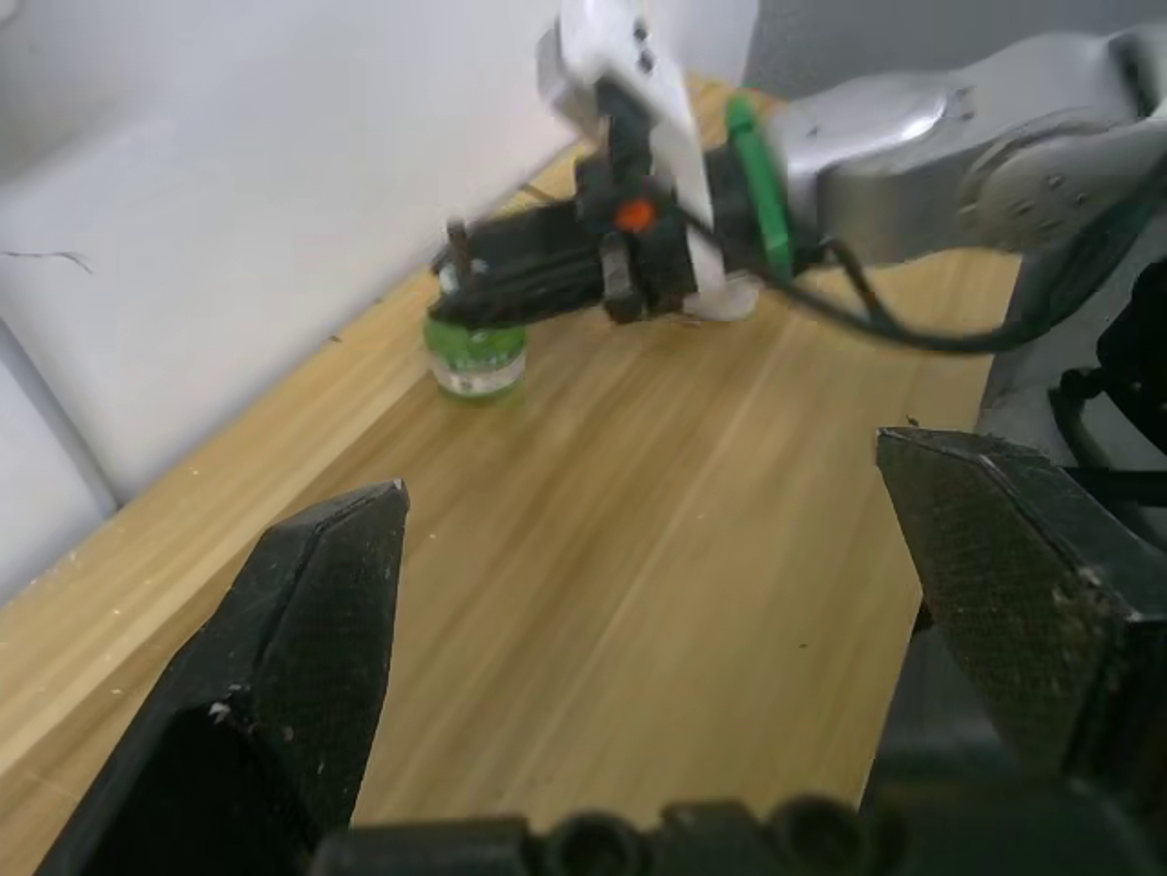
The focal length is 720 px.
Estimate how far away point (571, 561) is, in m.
0.27
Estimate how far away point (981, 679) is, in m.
0.08
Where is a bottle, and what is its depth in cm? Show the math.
Pixel: (476, 354)
Opposite edges: (430, 355), (524, 365)
Size in pixels = sqrt((524 - 430)^2 + (365 - 355)^2) = 95 px
Physical size ≈ 4.1 cm
Distance = focal length * physical size / size in pixels = 720 * 4.1 / 95 = 31.1 cm
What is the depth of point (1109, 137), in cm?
21.0
